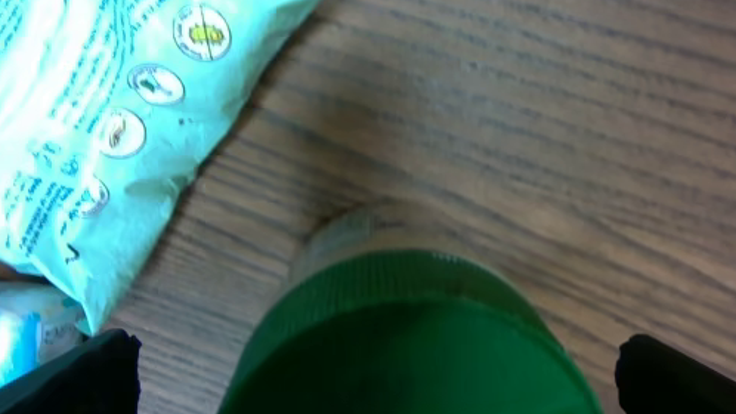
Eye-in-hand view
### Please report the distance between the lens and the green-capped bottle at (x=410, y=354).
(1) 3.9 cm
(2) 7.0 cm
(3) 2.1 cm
2

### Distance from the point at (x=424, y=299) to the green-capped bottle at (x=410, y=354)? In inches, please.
0.3 in

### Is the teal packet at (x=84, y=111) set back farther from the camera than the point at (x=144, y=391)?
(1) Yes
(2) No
2

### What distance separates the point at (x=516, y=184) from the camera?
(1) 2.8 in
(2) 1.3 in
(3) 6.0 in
3

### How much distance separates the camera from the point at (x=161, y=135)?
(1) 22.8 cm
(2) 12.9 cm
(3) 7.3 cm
2

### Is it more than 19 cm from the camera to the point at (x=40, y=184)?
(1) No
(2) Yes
1

